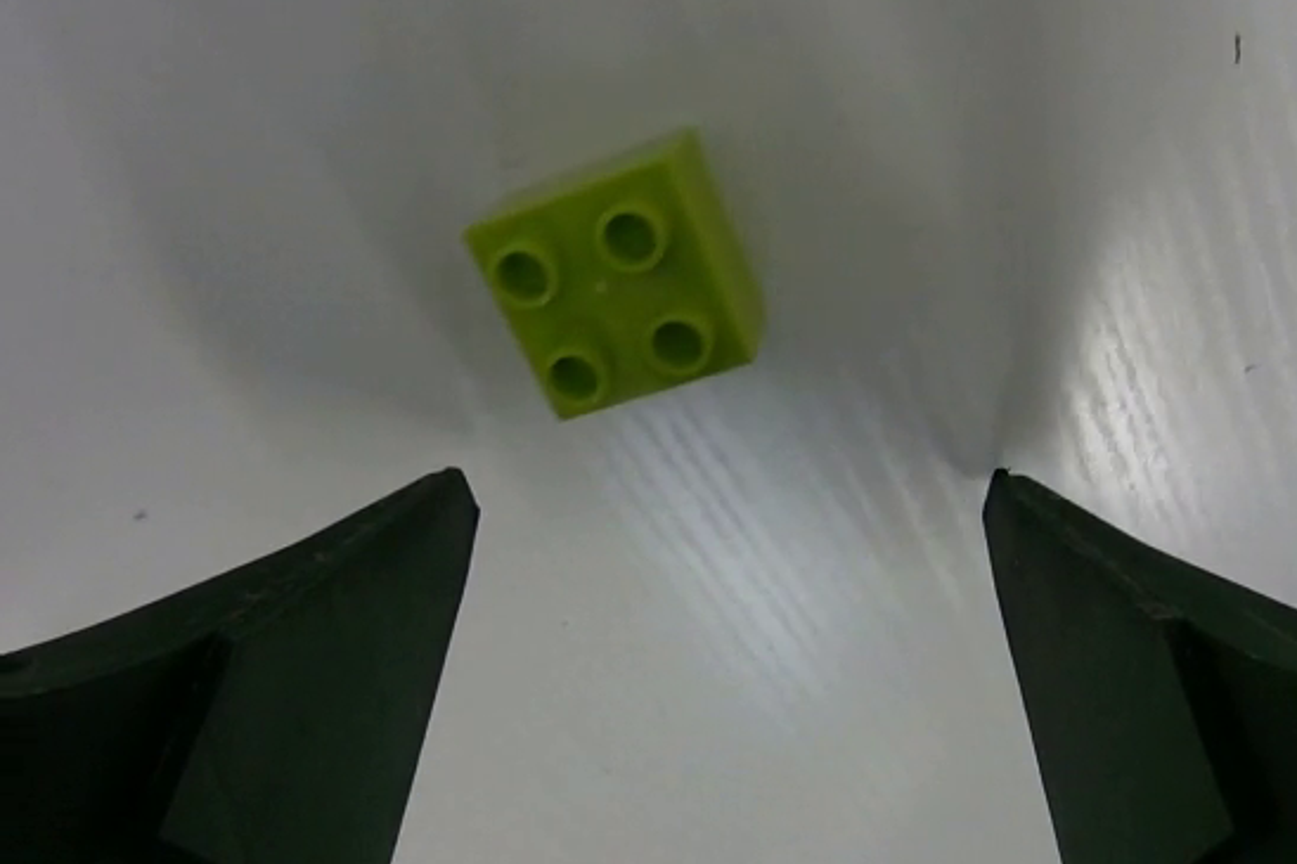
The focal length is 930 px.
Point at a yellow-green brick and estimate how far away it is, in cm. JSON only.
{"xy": [618, 275], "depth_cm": 12.3}
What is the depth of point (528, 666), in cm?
18.7
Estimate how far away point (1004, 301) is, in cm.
14.4
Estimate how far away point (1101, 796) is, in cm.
10.1
